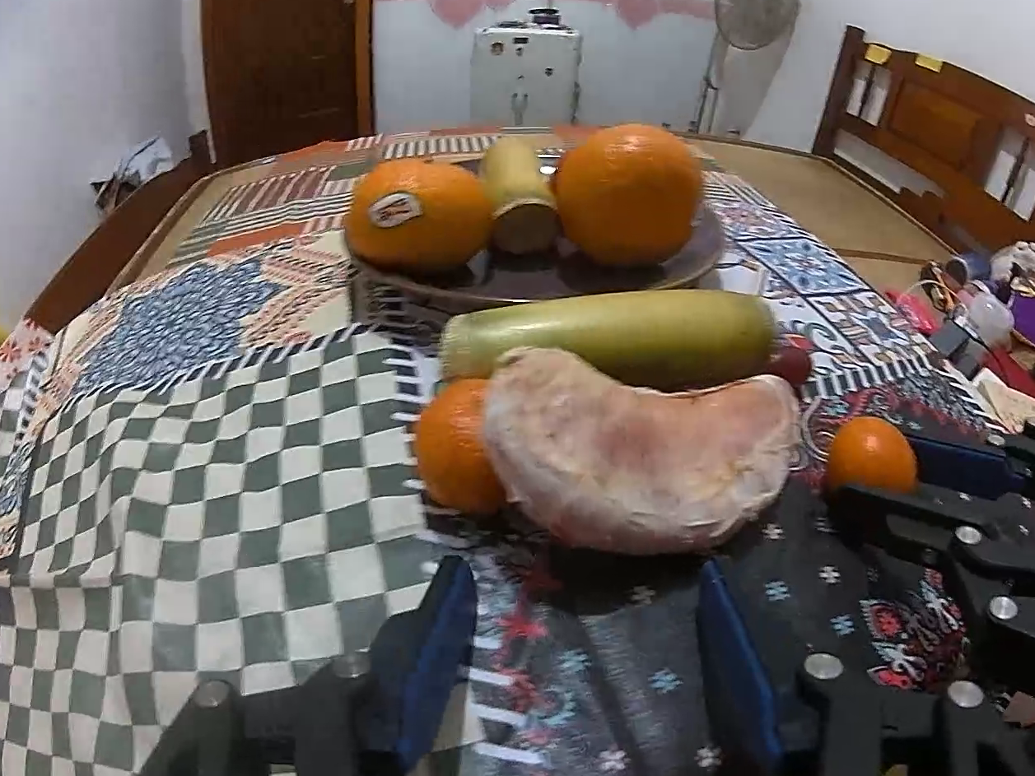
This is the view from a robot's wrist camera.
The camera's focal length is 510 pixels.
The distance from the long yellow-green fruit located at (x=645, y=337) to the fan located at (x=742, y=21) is 1.826 m.
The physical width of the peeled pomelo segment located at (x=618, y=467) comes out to 0.042 m.
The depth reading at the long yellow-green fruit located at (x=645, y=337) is 0.154 m.
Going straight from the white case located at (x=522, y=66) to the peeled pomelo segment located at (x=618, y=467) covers 1.757 m.
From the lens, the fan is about 1.224 m away.
